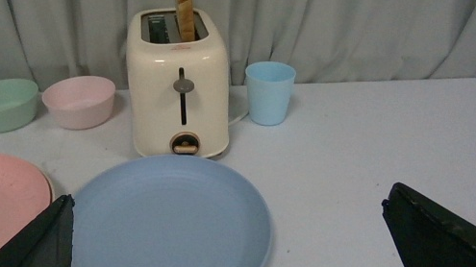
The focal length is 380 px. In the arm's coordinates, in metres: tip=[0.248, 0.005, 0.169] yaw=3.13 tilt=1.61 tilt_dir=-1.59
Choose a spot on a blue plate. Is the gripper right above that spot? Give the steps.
Blue plate: at (163, 231)
Spot straight below the gripper: below the picture
Error right in the picture ≈ -0.038 m
Error up in the picture ≈ 0.238 m
Picture right, in the arm's axes = (cos(yaw), sin(yaw)) = (cos(3.13), sin(3.13)) = (-1.000, 0.012)
Picture up, in the arm's axes = (-sin(yaw), cos(yaw)) = (-0.012, -1.000)
Move = error right * picture right + error up * picture up = -0.038 * (-1.000, 0.012) + 0.238 * (-0.012, -1.000) = (0.035, -0.238) m
New position = tip + move = (0.248, 0.005) + (0.035, -0.238) = (0.283, -0.233) m
Length of the move = sqrt(0.035^2 + (-0.238)^2) = 0.241 m
Lined up (within 0.02 m)? 0.241 >= 0.02, so no
